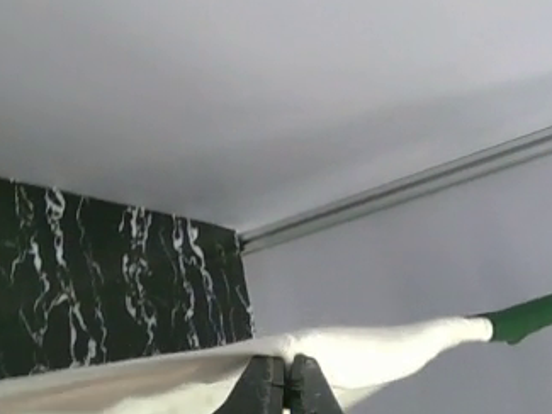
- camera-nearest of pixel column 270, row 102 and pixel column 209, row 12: pixel column 209, row 12
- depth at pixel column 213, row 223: 40.6 inches
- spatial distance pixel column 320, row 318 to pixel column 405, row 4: 24.5 inches
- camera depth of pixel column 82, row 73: 21.4 inches
